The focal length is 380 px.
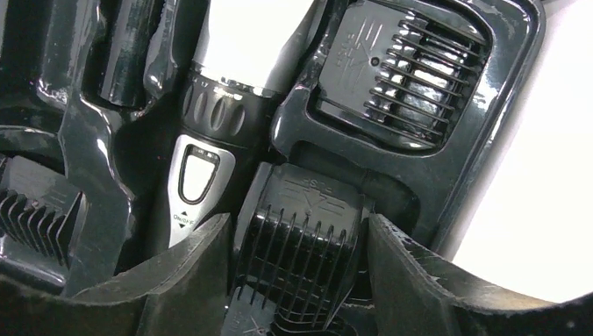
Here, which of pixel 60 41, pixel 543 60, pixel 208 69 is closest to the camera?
pixel 543 60

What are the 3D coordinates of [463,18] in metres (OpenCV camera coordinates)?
(0.054, -0.048, 0.120)

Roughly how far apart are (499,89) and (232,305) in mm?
132

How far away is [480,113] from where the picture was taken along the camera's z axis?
123 millimetres

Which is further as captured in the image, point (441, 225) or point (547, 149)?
point (547, 149)

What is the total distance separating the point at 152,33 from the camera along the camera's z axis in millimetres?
138

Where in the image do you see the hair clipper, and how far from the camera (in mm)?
[252, 58], 135 mm

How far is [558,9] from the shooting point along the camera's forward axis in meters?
0.110

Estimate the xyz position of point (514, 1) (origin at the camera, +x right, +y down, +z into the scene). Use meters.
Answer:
(0.067, -0.051, 0.113)

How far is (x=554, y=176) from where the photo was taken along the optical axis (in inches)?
6.98

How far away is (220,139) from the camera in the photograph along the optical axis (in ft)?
0.463

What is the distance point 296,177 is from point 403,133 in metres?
0.041

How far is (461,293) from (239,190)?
9.5 centimetres

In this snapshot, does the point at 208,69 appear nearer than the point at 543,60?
No

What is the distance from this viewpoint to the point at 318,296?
0.483 feet

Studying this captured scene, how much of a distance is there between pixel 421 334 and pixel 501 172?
127 mm

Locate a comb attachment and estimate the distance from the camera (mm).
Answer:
(300, 268), 145 mm

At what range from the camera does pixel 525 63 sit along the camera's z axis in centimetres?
11.6

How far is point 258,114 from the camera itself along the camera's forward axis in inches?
5.51
